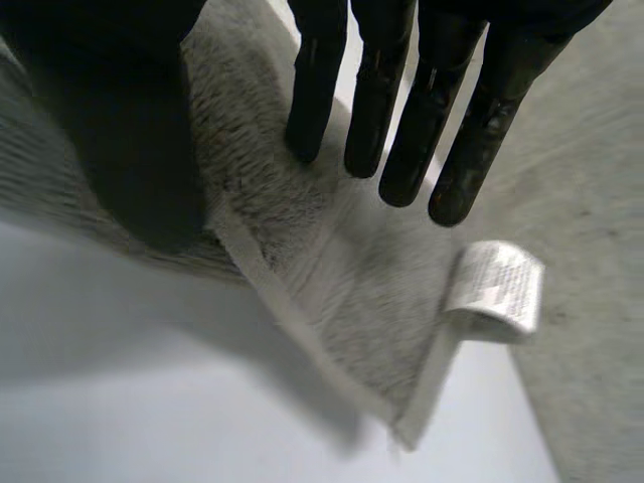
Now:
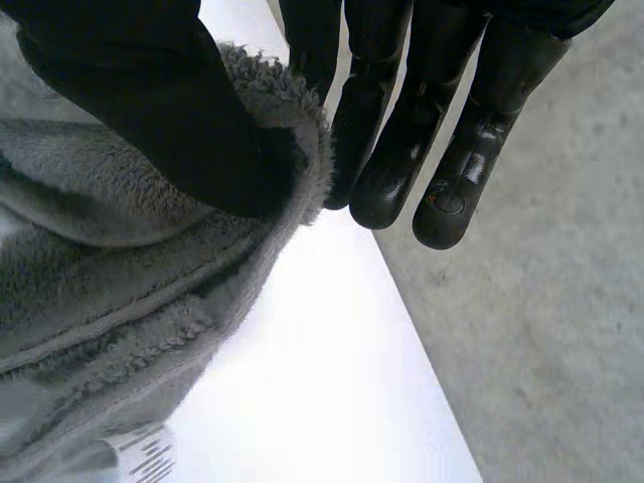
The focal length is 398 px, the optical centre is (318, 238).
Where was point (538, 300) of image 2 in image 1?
out of view
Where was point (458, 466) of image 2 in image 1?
out of view
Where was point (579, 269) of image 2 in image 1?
out of view
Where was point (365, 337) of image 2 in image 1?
[466, 362]
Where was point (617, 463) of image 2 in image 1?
out of view
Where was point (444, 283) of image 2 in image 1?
[562, 321]
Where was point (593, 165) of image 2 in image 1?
out of view
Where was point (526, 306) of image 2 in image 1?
out of view
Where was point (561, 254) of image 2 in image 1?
out of view
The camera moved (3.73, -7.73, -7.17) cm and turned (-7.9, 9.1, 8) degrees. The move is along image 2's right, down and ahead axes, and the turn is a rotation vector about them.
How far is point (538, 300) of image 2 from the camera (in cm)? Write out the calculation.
Match in image 1: out of view, so can't triangulate
Depth by eye ≈ 56.8 cm
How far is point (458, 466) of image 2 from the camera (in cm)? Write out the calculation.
Match in image 1: out of view, so can't triangulate
Depth by eye ≈ 56.9 cm
